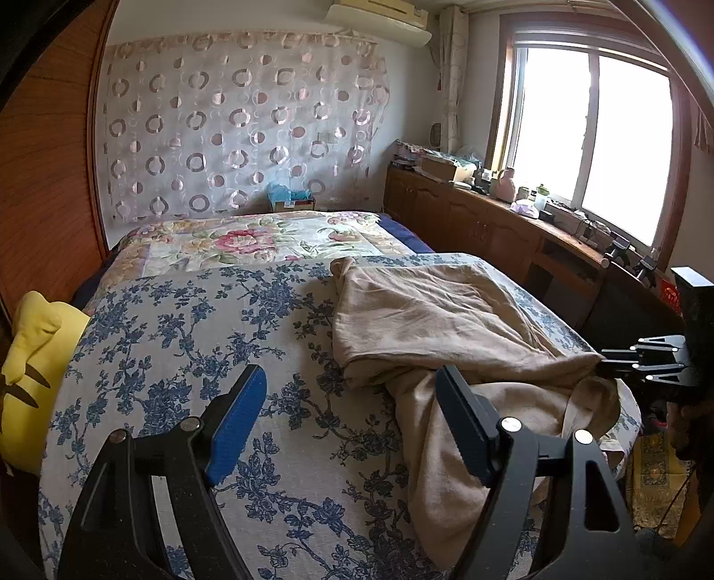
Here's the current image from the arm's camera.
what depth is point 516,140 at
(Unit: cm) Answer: 152 cm
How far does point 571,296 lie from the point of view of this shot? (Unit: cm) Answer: 122 cm
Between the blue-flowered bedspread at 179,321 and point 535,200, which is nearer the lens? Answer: the blue-flowered bedspread at 179,321
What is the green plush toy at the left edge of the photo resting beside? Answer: The plush toy at the left edge is yellow, not green, and it is beside the bed.
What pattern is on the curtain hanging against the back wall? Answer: Rings and dots
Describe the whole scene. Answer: This is a bedroom with a large bed covered in floral fabrics and a crumpled tan cloth lying on top. A bright window on the right sits above a long wooden cabinet cluttered with small items, and an air conditioner is mounted high on the back wall. Black gripper fingers reach in from the bottom, and another dark gripper device is visible at the right.
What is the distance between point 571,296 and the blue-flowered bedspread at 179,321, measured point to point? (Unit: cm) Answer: 176 cm
